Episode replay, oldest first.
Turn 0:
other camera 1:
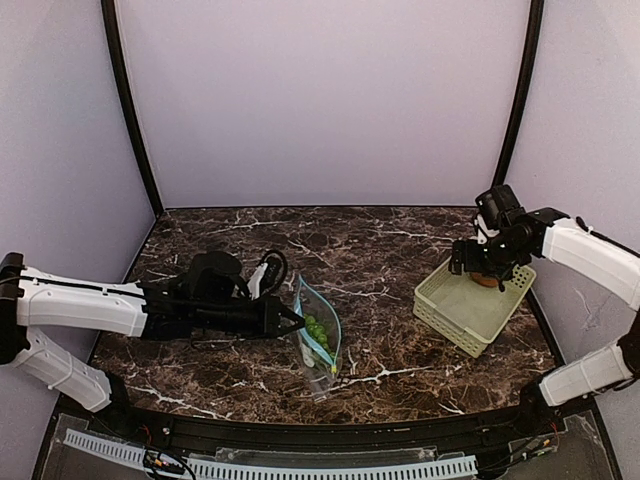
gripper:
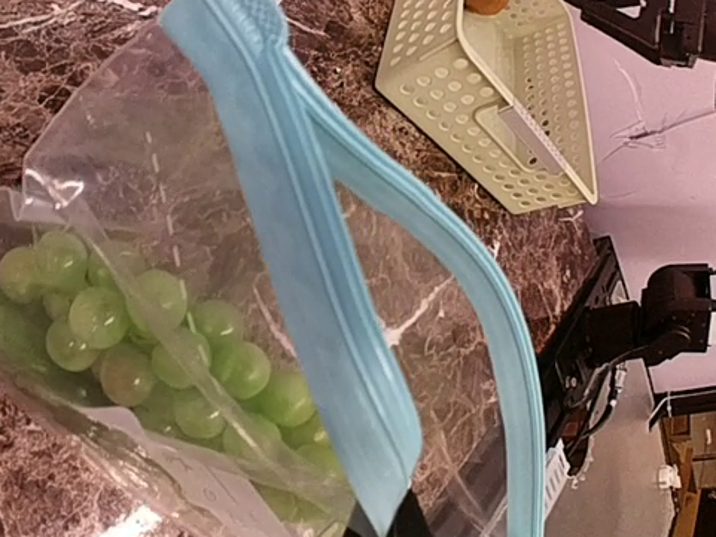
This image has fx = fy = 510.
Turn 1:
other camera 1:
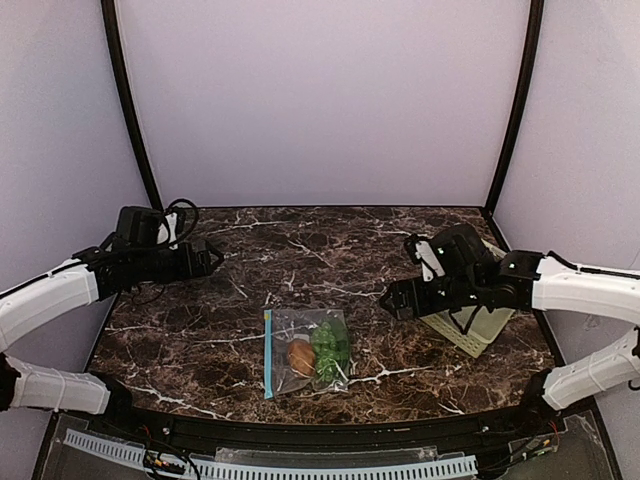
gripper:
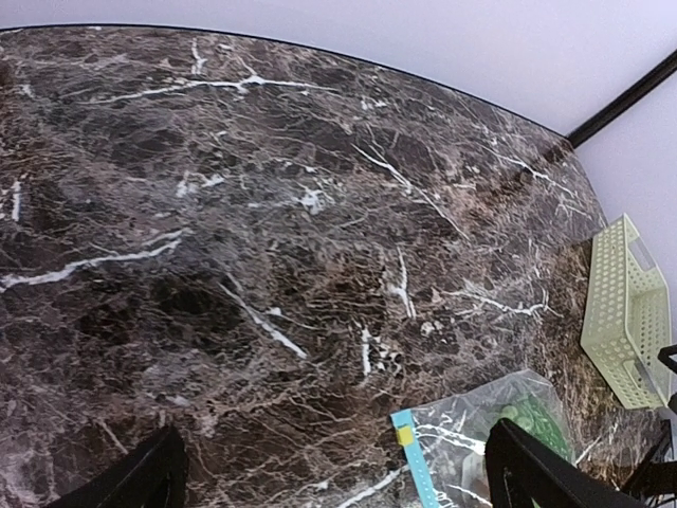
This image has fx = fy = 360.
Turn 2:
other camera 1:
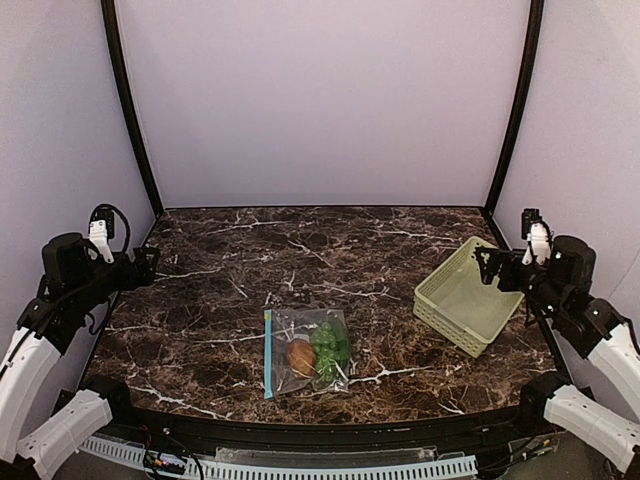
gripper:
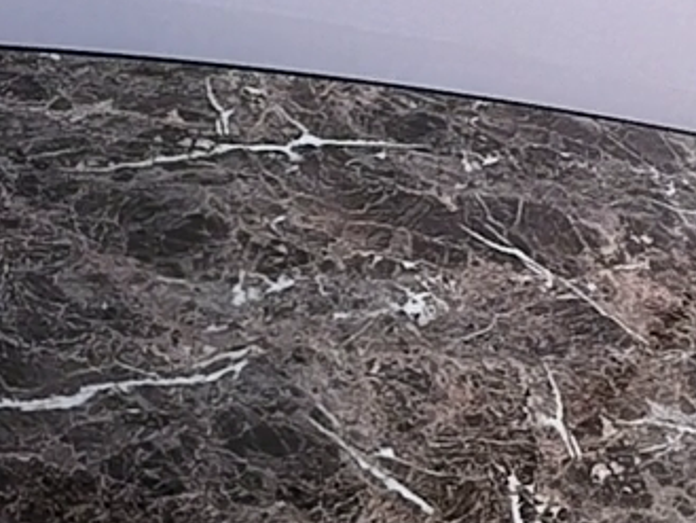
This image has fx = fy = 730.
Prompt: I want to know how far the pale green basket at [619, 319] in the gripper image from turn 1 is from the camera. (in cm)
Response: The depth is 37.2 cm.

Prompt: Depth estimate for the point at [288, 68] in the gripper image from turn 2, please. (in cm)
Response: Its depth is about 63.1 cm.

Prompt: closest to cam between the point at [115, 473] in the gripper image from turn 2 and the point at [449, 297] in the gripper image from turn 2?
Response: The point at [115, 473] in the gripper image from turn 2 is nearer the lens.

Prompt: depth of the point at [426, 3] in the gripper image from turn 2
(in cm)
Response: It's roughly 61.3 cm from the lens.

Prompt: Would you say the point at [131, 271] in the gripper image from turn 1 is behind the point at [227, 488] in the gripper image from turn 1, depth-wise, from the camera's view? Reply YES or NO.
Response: YES

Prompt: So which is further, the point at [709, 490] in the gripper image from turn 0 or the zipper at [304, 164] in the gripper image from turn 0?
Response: The point at [709, 490] in the gripper image from turn 0.

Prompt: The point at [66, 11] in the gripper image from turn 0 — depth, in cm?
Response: 19.6 cm from the camera.

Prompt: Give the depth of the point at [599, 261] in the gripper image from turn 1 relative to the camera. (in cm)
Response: Depth: 49.5 cm.

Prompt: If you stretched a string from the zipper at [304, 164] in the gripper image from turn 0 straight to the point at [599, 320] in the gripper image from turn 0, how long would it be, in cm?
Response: 50.2 cm

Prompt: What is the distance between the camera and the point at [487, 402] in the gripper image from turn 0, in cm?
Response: About 37.2 cm from the camera.

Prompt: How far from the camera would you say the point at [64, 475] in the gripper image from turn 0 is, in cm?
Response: Around 16.7 cm.

